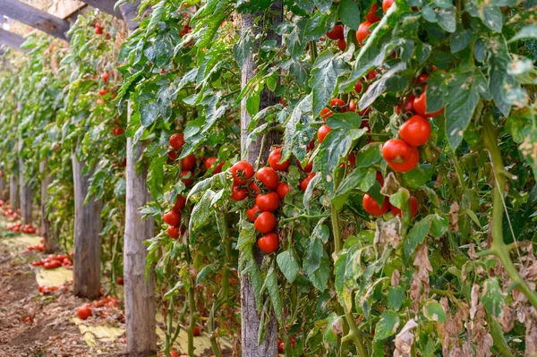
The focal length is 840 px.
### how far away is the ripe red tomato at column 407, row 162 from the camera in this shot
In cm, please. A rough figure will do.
That's 170 cm.

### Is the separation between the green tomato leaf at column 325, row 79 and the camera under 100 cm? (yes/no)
No.

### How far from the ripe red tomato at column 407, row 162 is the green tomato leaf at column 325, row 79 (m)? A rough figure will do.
It comes to 0.28 m.

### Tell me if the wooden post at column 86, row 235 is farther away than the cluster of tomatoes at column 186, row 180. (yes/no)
Yes.

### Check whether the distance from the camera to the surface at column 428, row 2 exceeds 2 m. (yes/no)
No.

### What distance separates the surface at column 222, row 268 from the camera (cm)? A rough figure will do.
Around 279 cm.

